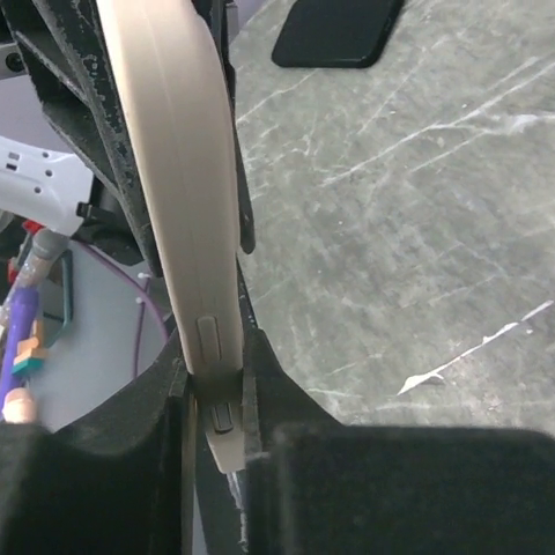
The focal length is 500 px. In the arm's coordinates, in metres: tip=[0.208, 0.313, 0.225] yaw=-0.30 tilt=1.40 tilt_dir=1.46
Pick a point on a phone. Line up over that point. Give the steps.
Phone: at (335, 31)
Spot straight below the gripper: (516, 420)
Error right in the image ~ -0.077 m
Error up in the image ~ 0.368 m
Image right, in the arm's axes = (cos(yaw), sin(yaw)) = (cos(-0.30), sin(-0.30)) = (0.955, -0.296)
Image up, in the arm's axes = (-sin(yaw), cos(yaw)) = (0.296, 0.955)
Move = error right * image right + error up * image up = -0.077 * (0.955, -0.296) + 0.368 * (0.296, 0.955) = (0.035, 0.374) m
New position = tip + move = (0.208, 0.313) + (0.035, 0.374) = (0.243, 0.687) m
Length of the move = sqrt(0.035**2 + 0.374**2) = 0.376 m
Lined up before moving (within 0.02 m)? 0.376 >= 0.02, so no
